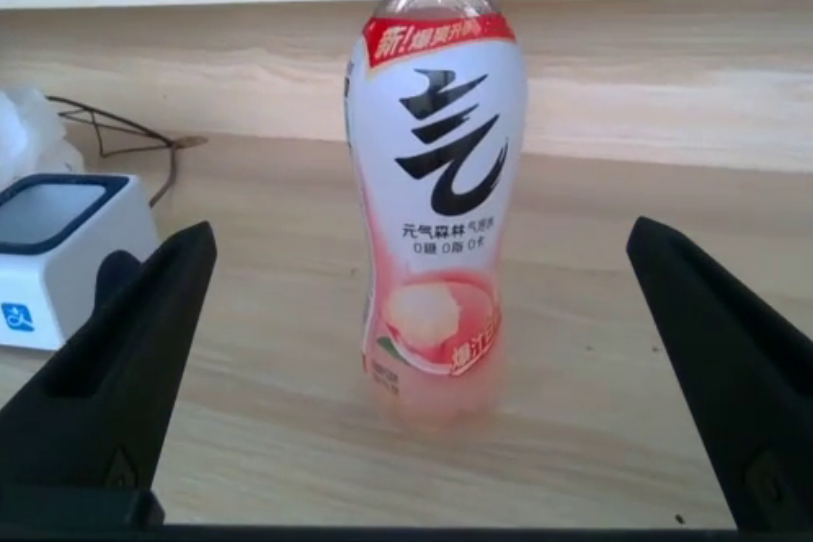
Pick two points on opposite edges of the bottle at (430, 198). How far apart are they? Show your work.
Actual size ≈ 5.4 cm
Edge pixels: (359, 198), (508, 198)
Size in the image = 508 - 359 = 149 px
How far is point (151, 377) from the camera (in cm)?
8.6
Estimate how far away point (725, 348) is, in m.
0.09
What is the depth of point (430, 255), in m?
0.20
